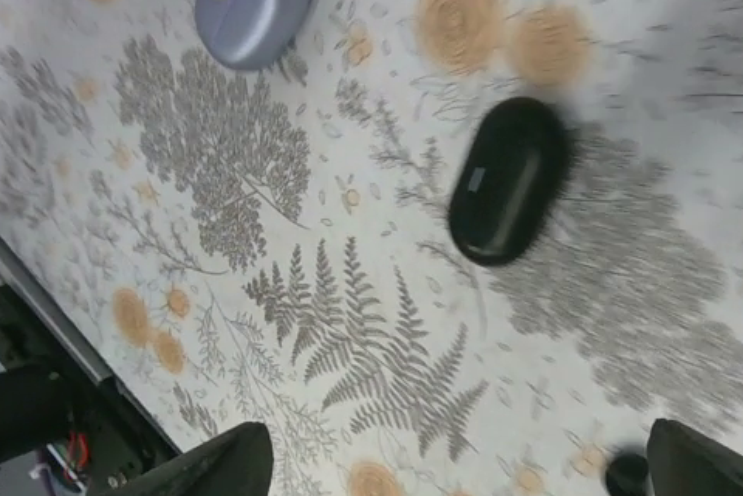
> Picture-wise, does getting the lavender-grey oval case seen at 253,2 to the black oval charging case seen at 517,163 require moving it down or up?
Down
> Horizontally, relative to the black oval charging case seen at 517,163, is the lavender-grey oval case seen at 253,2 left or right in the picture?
Left
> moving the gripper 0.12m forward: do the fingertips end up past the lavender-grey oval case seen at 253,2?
No
